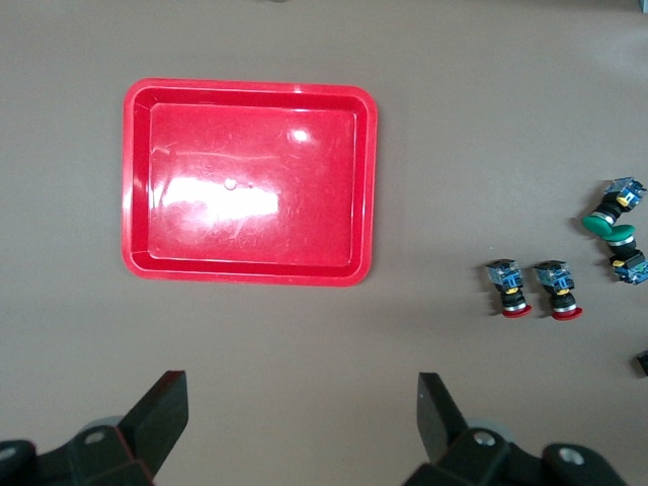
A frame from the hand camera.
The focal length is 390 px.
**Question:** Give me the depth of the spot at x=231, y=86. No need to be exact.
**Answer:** roughly 510 mm

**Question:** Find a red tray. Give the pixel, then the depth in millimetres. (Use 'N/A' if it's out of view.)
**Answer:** x=248, y=182, 544 mm

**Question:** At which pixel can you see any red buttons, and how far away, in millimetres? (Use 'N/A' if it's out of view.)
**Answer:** x=505, y=289, 526 mm

